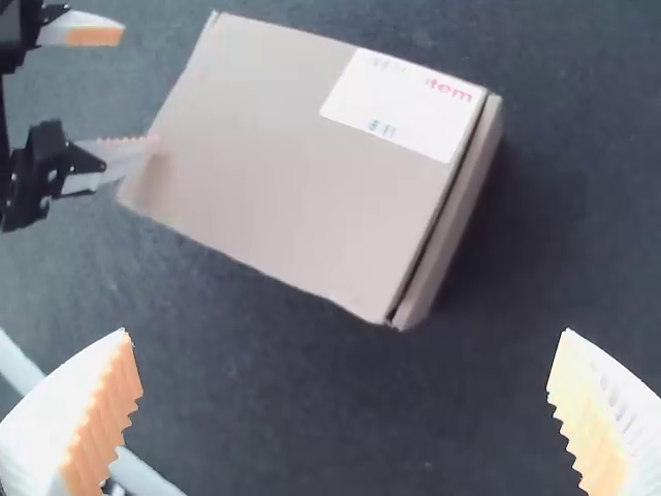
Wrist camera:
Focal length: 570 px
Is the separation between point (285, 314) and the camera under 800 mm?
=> yes
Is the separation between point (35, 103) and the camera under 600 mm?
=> yes
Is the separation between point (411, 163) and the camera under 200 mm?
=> no
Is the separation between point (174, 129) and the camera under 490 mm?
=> yes
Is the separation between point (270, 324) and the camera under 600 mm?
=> yes
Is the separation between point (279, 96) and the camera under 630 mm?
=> yes
